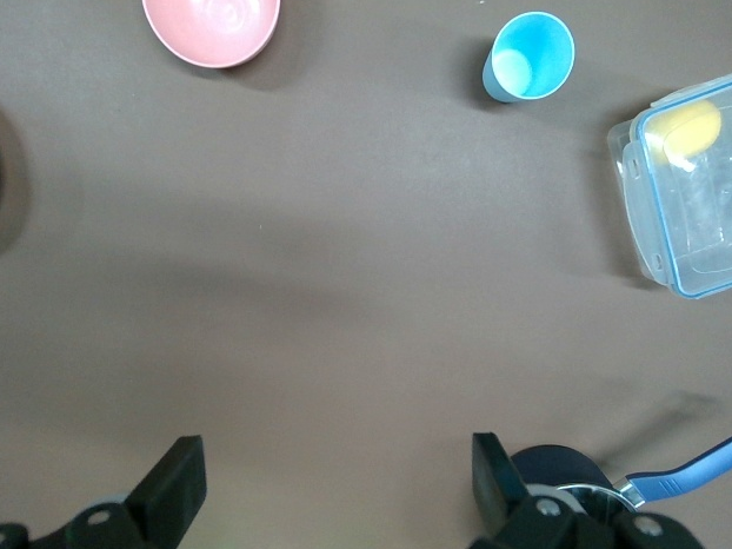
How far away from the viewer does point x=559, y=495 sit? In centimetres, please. 49.8 cm
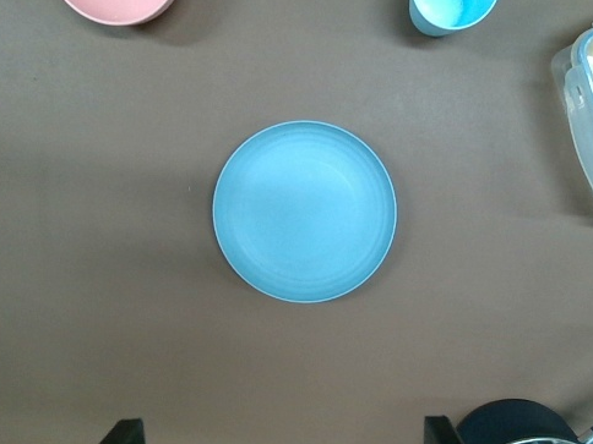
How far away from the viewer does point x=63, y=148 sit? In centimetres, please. 54.7 cm
